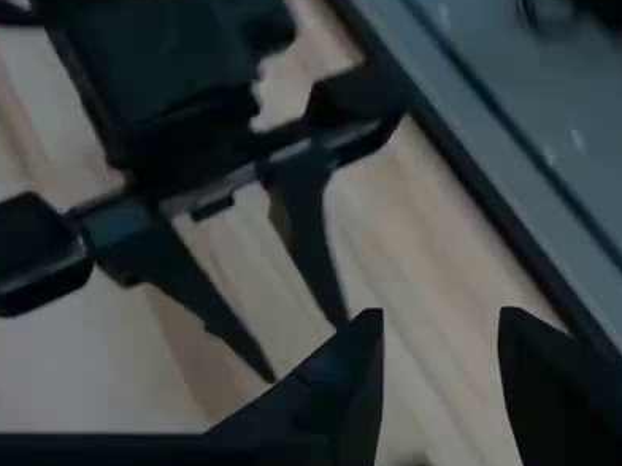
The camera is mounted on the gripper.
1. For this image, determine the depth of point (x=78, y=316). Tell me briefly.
Roughly 347 mm.
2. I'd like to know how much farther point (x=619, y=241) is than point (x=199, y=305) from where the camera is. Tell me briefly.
That's about 1344 mm.
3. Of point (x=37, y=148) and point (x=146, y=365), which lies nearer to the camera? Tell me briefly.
Point (x=146, y=365) is nearer.
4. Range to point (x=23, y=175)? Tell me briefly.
Its depth is about 391 mm.
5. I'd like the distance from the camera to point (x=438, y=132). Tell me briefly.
About 467 mm from the camera.
